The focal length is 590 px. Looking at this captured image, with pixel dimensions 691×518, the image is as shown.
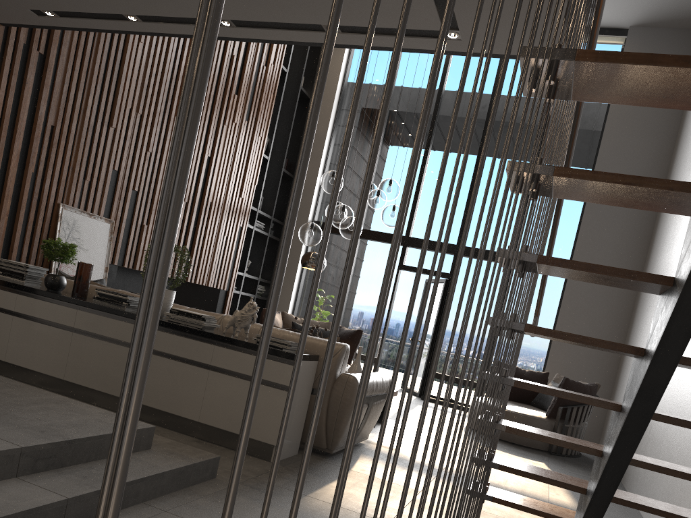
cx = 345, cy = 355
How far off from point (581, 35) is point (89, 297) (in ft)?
12.7

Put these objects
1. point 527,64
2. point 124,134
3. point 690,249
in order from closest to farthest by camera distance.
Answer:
1. point 527,64
2. point 690,249
3. point 124,134

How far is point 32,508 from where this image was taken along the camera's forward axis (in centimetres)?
200

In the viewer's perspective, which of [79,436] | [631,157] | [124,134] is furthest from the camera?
[631,157]

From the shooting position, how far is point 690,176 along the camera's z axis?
20.4 ft

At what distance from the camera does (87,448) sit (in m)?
2.55

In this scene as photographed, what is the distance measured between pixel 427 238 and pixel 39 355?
430 cm

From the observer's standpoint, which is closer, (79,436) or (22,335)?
(79,436)

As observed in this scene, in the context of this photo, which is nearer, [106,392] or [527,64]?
[527,64]

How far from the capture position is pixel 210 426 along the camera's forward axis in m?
3.86

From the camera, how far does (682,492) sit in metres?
3.60

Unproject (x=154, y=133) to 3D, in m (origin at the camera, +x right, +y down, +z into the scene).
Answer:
(-2.09, -2.44, 6.48)

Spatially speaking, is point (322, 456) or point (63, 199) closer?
point (322, 456)

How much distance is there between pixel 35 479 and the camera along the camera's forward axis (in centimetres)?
225

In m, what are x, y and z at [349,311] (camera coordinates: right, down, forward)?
(0.07, -0.75, 10.04)

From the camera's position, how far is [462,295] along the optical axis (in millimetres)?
1035

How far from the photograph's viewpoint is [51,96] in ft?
17.1

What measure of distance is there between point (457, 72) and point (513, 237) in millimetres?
9078

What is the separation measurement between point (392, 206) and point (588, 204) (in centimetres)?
400

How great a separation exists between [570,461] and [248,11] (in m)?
5.34

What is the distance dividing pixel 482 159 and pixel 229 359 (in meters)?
3.05

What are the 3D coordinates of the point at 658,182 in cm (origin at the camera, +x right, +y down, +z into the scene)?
(87, -48, 165)

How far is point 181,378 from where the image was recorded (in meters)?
3.91
